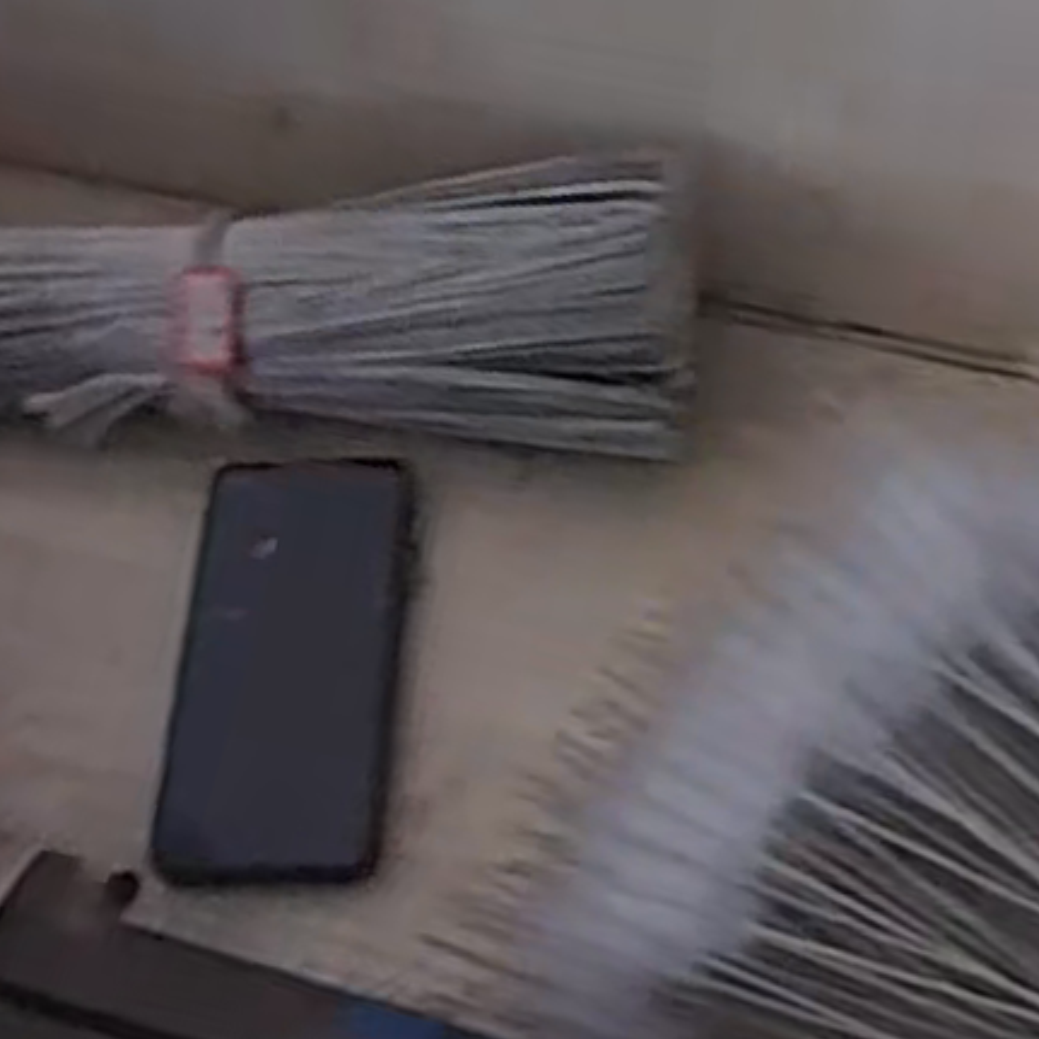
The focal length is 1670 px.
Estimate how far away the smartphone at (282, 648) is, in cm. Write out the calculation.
Edges: (316, 459), (260, 885)
Physical size across the line of sight ≈ 15.5 cm
Size in the image = √((316 − 260)² + (885 − 459)²) = 430 px
Depth = focal length × physical size / size in the image = 1670 × 15.5 / 430 = 60.2 cm
